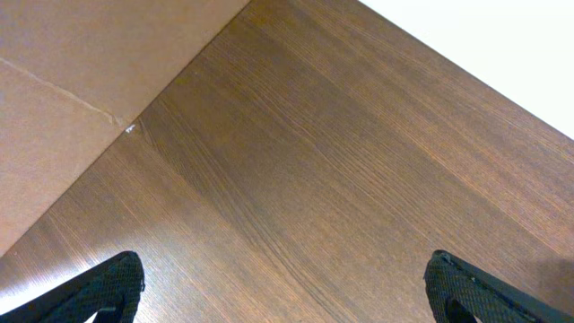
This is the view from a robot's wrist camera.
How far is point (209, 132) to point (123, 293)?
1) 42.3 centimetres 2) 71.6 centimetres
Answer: 1) 42.3 centimetres
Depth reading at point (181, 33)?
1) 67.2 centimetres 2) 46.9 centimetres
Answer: 2) 46.9 centimetres
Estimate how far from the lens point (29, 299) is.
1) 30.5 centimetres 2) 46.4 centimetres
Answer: 2) 46.4 centimetres
